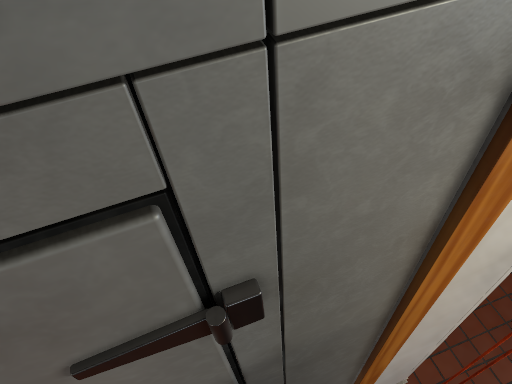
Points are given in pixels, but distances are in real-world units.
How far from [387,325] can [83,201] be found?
0.895 metres

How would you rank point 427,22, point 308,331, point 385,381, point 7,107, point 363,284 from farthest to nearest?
1. point 385,381
2. point 308,331
3. point 363,284
4. point 427,22
5. point 7,107

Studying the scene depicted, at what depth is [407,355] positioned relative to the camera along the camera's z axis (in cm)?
142.8

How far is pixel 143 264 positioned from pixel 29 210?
0.127 meters

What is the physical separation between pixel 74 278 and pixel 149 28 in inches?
10.20

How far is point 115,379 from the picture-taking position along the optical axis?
58.9cm

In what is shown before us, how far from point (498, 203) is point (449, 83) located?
0.306m

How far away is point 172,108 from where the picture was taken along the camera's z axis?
28.2 cm

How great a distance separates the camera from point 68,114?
0.840ft

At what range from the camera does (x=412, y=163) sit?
457 mm

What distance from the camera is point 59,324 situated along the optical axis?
0.419 metres

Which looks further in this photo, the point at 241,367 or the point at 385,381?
the point at 385,381

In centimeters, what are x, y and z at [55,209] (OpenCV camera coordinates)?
(-16.9, 1.5, 31.3)

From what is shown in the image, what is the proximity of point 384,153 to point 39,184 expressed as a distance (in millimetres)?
344

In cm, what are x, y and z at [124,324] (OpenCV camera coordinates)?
(-16.7, 16.9, 47.1)

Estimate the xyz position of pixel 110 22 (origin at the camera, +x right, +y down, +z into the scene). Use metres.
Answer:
(-0.088, -0.102, 0.223)

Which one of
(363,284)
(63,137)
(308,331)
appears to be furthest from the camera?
(308,331)

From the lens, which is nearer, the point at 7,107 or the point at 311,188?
the point at 7,107

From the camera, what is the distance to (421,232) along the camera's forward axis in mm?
624

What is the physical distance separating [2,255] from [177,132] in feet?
0.641

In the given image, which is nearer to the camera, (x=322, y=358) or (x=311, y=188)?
(x=311, y=188)

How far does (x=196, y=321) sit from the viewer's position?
0.507m

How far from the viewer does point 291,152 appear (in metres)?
0.365
